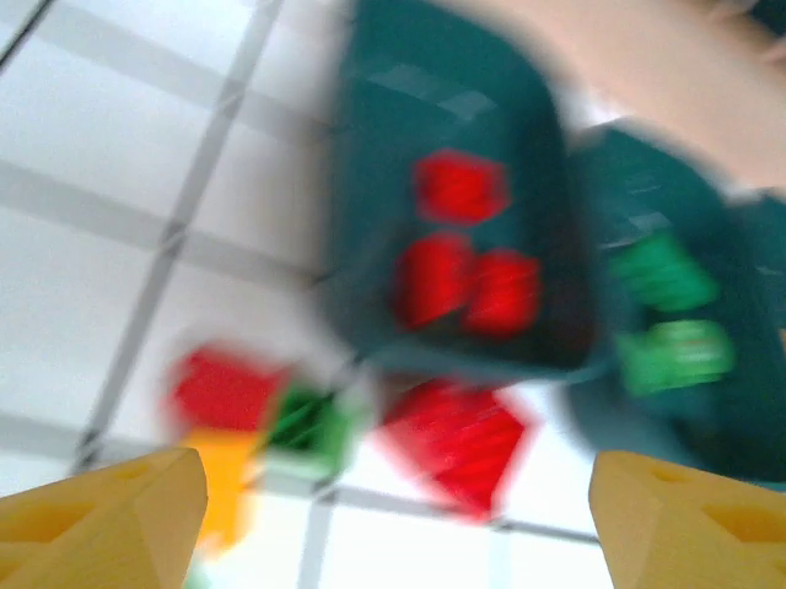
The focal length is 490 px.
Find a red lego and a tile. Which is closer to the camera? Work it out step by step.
Red lego: pixel (506, 281), depth ≈ 29.4 cm
Tile: pixel (69, 282), depth ≈ 21.0 cm
Depths: 21.0 < 29.4
Closer: tile
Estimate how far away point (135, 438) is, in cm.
19.9
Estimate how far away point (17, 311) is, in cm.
19.7
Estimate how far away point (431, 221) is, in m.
0.31
